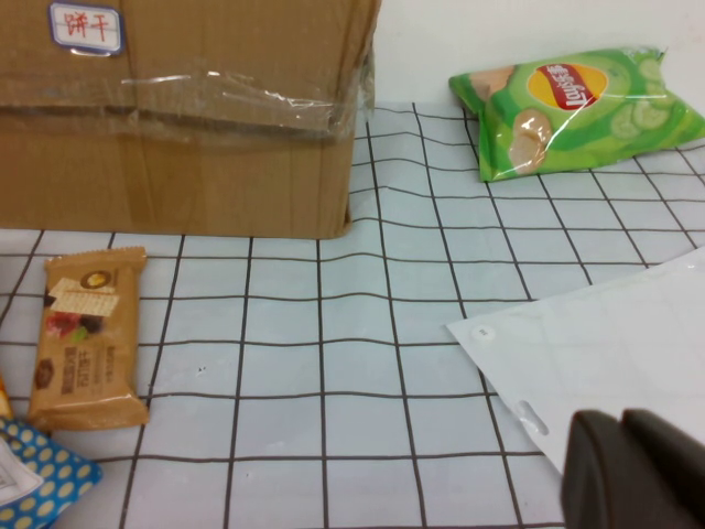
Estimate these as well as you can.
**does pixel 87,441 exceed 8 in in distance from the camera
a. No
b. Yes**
b. Yes

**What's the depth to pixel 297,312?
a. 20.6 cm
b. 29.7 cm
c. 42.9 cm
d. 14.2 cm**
c. 42.9 cm

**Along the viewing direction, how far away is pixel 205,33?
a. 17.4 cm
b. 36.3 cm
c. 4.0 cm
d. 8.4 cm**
b. 36.3 cm

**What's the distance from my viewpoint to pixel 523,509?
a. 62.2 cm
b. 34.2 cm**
b. 34.2 cm

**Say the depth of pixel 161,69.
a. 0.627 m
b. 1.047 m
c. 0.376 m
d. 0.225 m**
c. 0.376 m

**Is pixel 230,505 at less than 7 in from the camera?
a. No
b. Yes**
a. No

